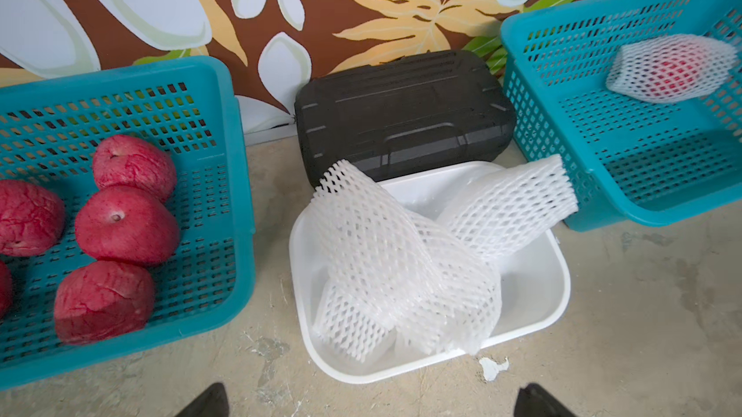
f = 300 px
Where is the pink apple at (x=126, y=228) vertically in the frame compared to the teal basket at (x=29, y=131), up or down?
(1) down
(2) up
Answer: (1) down
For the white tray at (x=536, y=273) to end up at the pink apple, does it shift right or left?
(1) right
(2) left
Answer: (2) left
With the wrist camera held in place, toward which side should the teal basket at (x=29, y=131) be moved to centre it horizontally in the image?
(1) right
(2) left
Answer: (1) right
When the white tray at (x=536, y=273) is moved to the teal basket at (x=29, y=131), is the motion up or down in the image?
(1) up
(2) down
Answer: (1) up
